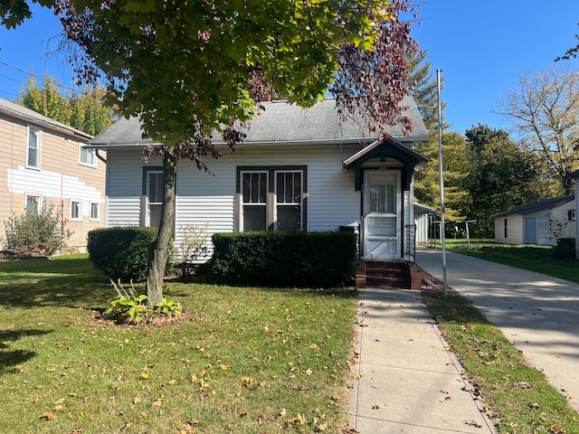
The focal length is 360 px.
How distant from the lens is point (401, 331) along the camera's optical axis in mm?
5461

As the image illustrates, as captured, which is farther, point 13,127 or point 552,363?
point 13,127

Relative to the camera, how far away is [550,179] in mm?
35688

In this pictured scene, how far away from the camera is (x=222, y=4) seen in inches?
137

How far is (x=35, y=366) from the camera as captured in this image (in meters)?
3.96

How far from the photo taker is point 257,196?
426 inches

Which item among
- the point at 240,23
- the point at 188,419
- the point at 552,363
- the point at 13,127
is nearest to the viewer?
the point at 188,419

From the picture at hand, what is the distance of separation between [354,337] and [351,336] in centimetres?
6

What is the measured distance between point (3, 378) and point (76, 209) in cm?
1879

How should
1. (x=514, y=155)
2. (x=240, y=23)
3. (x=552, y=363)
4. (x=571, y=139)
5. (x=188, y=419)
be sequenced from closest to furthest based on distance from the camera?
(x=188, y=419), (x=240, y=23), (x=552, y=363), (x=571, y=139), (x=514, y=155)

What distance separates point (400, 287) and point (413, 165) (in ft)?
10.3

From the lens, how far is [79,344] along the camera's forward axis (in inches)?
183

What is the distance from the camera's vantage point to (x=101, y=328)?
17.6ft

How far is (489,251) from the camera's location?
21062 millimetres

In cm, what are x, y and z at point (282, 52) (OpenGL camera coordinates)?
(-8, 193, -424)

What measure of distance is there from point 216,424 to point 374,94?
5.25 metres

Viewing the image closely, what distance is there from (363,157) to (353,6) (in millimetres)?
5865

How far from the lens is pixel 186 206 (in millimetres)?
10984

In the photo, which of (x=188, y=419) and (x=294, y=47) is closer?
(x=188, y=419)

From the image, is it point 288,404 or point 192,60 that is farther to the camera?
point 192,60

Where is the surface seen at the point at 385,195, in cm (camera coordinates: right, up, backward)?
(271, 60, -1015)

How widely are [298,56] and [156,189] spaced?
335 inches

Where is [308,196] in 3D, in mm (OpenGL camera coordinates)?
(534, 586, -10391)
